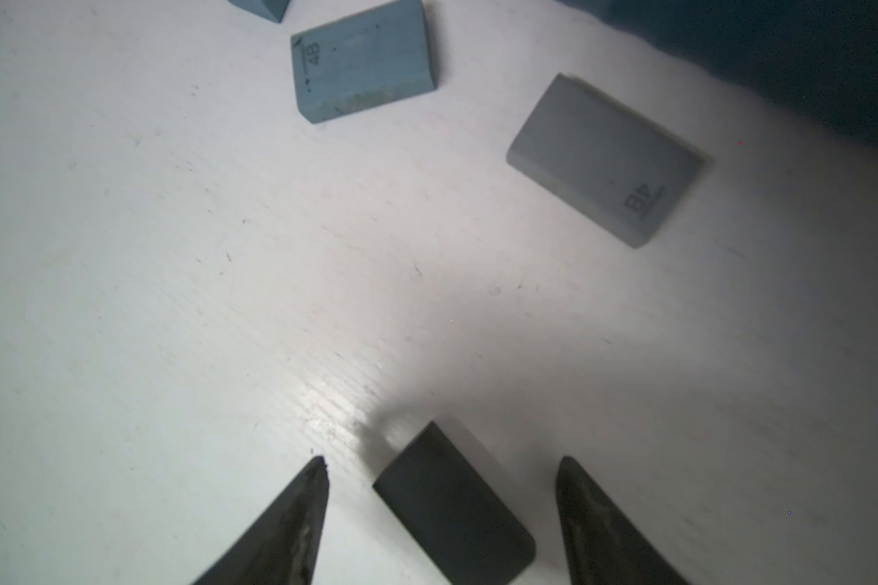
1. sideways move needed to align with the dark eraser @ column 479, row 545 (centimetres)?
Right by 1.2 cm
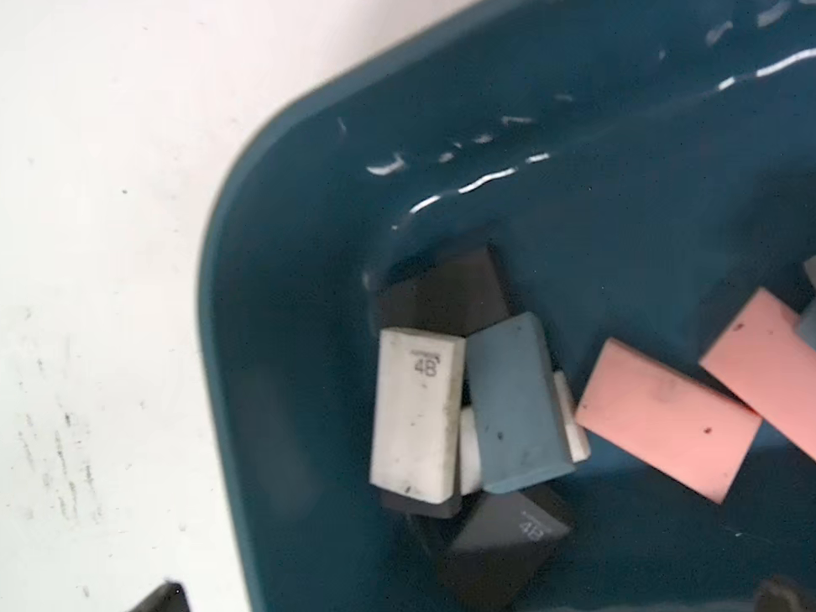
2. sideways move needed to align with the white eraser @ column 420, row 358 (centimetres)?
Left by 1.6 cm
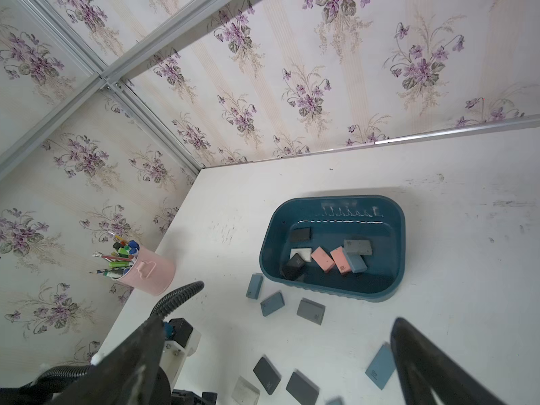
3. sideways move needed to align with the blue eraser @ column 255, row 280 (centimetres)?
Left by 3.8 cm
